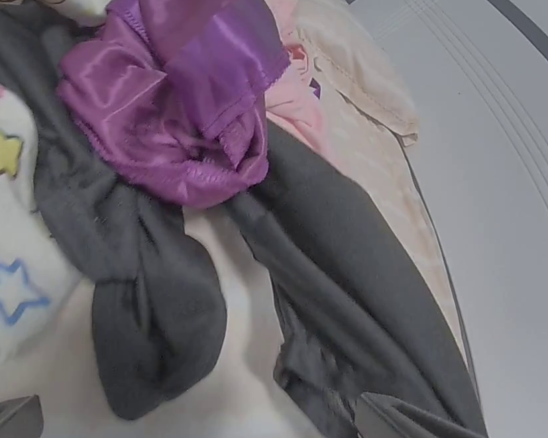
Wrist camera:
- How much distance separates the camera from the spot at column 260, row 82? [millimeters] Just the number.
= 142
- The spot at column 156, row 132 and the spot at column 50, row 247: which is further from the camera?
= spot at column 156, row 132
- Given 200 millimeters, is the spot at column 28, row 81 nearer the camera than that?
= yep
